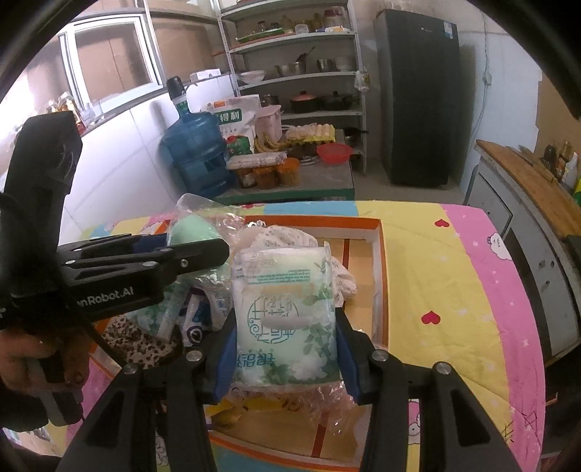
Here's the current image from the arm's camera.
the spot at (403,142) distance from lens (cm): 138.1
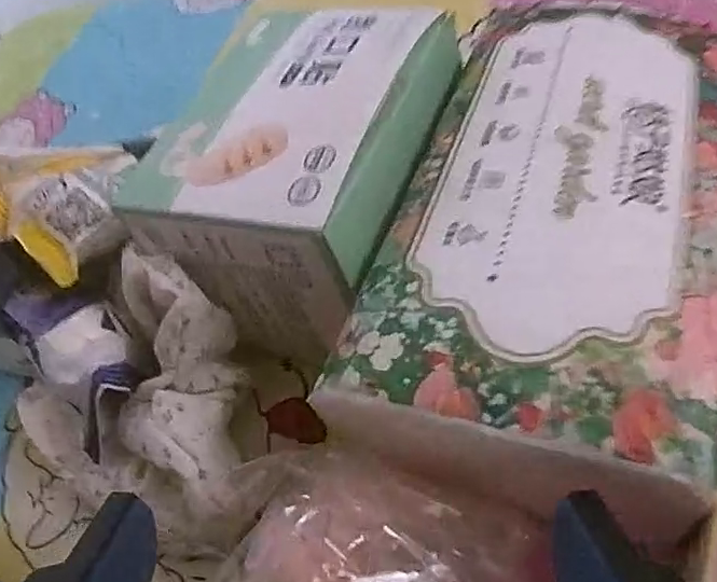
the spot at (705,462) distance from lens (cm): 10.5
